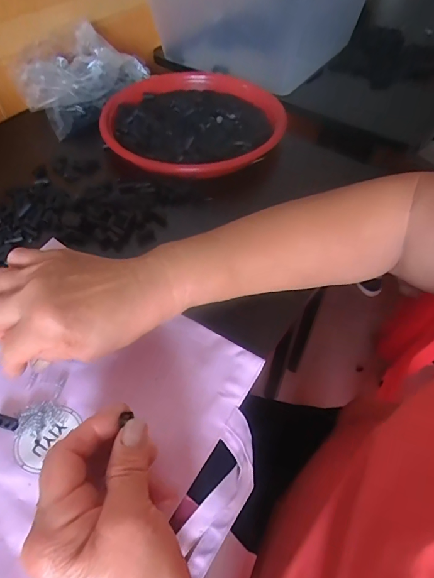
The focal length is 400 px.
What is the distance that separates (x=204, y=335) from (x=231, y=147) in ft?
0.885

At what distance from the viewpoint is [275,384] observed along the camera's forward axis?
45.48 inches

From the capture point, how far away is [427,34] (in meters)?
0.767

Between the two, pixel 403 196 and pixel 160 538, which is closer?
pixel 160 538

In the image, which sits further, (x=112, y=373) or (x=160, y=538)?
(x=112, y=373)

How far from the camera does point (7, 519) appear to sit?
25.7 cm

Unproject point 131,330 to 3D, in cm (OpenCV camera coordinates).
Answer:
(-5.9, 2.9, 27.3)

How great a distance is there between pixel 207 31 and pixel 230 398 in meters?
0.642

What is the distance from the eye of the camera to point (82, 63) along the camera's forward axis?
20.34 inches

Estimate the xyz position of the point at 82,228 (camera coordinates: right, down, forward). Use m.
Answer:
(-0.139, -0.063, 0.409)

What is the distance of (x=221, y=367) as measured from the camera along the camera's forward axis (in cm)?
31.5

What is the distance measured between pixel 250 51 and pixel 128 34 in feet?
0.712

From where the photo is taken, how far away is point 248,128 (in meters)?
0.527

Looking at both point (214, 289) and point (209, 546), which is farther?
point (209, 546)

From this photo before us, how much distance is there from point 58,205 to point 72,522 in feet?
1.107

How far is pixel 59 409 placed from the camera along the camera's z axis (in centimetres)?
30.0

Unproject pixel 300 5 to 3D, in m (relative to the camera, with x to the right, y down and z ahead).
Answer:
(0.110, -0.373, 0.522)

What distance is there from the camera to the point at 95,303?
0.847 feet

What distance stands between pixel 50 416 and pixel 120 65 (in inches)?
18.67

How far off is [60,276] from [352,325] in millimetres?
952

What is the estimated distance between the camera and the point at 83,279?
10.46 inches

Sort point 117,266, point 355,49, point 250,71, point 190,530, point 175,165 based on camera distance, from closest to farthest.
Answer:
point 117,266 < point 190,530 < point 175,165 < point 355,49 < point 250,71

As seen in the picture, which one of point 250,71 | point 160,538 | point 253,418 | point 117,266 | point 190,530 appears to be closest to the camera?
point 160,538
